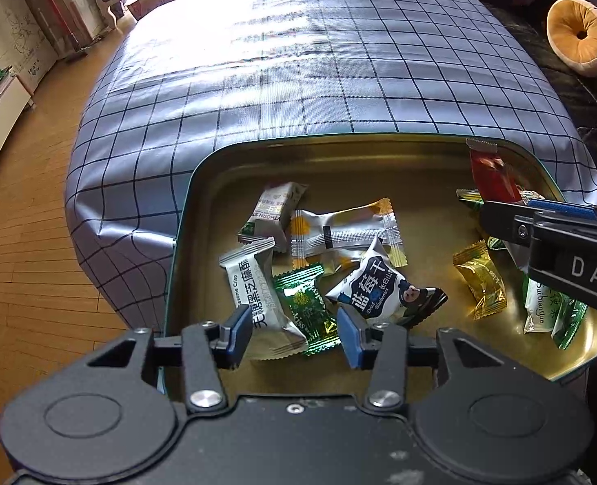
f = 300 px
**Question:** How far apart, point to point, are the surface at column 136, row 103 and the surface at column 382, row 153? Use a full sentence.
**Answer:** The actual distance between the surface at column 136, row 103 and the surface at column 382, row 153 is close to 27.7 cm.

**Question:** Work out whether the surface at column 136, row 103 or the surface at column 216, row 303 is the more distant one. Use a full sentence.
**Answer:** In terms of distance to the camera, between the surface at column 136, row 103 and the surface at column 216, row 303 the larger belongs to the surface at column 136, row 103.

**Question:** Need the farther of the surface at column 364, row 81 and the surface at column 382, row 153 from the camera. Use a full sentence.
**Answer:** Measured from the camera, the farther of the surface at column 364, row 81 and the surface at column 382, row 153 is the surface at column 364, row 81.

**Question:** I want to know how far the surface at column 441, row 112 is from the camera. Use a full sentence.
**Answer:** Looking through the camera, the surface at column 441, row 112 is about 25.7 cm away.

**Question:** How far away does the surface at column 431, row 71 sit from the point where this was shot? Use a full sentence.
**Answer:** The z-distance from the camera to the surface at column 431, row 71 is 28.0 cm.

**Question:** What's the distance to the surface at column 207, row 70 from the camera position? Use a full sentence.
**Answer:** The distance between the camera and the surface at column 207, row 70 comes out to 29.9 cm.

